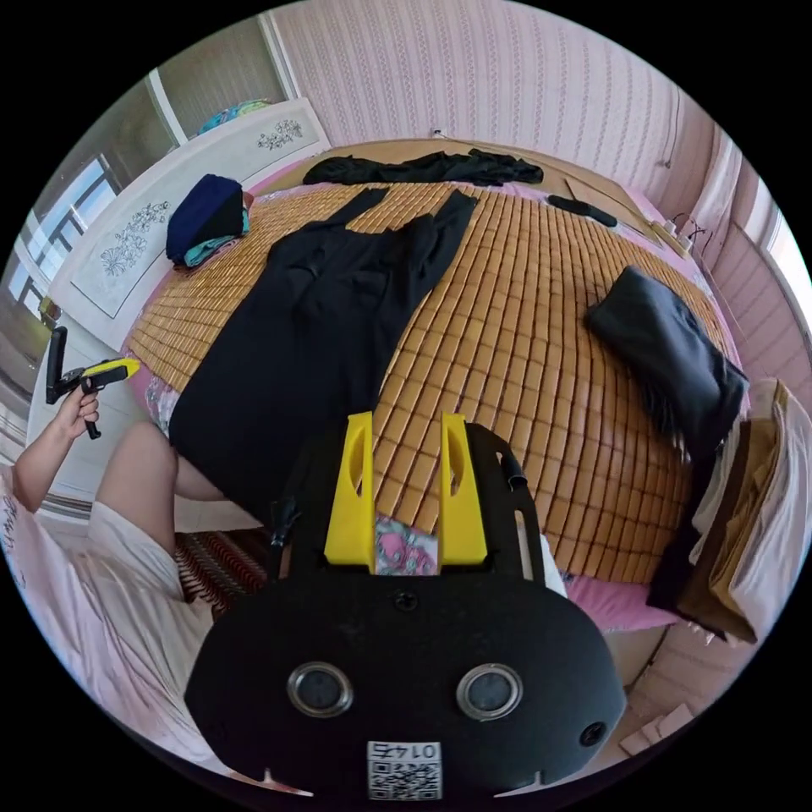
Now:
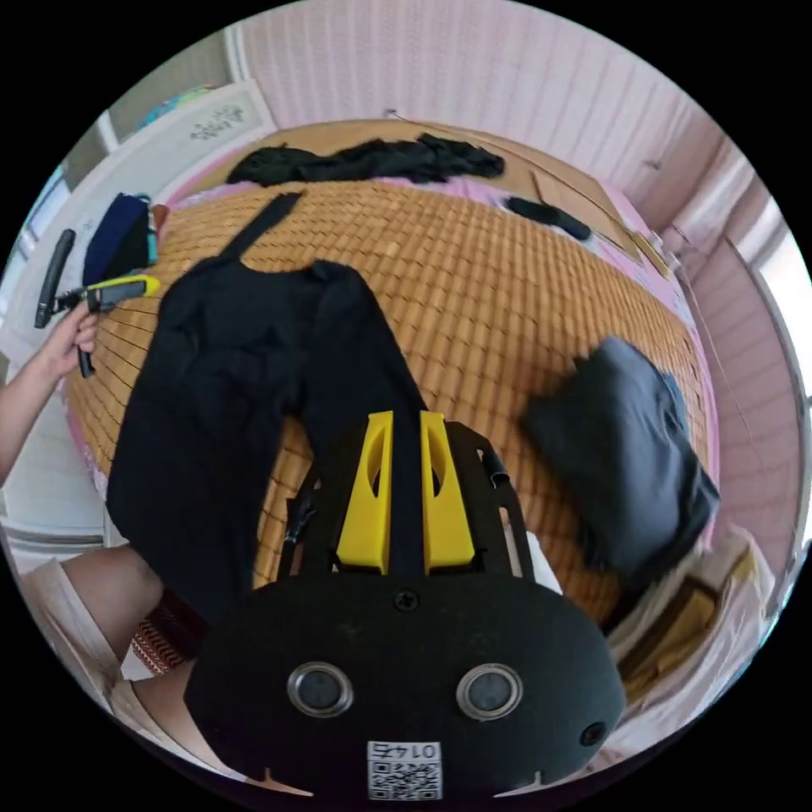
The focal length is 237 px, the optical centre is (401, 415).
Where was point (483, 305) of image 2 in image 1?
[544, 257]
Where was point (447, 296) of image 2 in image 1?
[517, 250]
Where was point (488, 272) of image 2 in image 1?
[544, 239]
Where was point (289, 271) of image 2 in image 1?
[394, 230]
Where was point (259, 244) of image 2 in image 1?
[361, 217]
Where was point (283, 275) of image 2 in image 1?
[389, 233]
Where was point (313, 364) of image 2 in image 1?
[430, 278]
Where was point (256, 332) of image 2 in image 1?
[378, 262]
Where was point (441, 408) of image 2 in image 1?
[529, 307]
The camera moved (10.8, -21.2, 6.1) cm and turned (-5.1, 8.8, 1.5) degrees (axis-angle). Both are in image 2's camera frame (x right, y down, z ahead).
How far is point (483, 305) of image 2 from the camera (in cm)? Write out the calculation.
Match in image 1: (544, 257)
Lens distortion: too large to triangulate
Estimated depth ~ 33.9 cm
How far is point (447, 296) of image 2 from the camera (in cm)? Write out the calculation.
Match in image 1: (517, 250)
Lens distortion: too large to triangulate
Estimated depth ~ 34.1 cm
